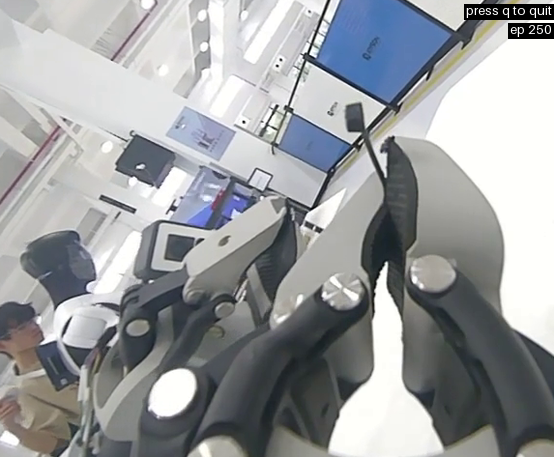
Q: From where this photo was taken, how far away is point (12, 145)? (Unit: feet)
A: 15.7
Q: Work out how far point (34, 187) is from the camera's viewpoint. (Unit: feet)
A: 16.5
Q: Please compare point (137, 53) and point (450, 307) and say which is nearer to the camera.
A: point (450, 307)
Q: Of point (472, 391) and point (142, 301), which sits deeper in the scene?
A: point (142, 301)
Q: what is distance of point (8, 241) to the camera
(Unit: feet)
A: 17.4
